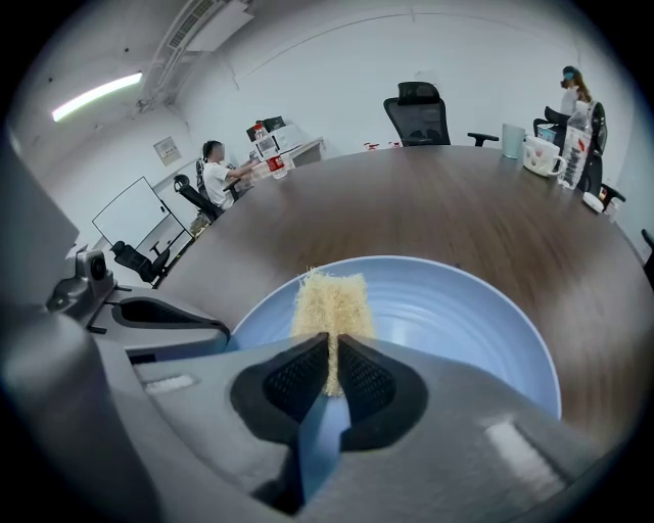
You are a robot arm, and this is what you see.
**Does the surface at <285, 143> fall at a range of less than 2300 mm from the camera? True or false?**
True

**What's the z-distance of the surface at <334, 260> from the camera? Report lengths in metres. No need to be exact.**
About 0.19 m

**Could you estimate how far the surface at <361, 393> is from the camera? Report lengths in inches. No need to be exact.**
About 3 in

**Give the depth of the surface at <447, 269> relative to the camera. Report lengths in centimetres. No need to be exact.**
About 10 cm

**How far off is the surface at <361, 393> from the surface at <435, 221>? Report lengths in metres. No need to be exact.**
About 0.22 m

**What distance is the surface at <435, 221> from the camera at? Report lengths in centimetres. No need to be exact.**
About 19 cm

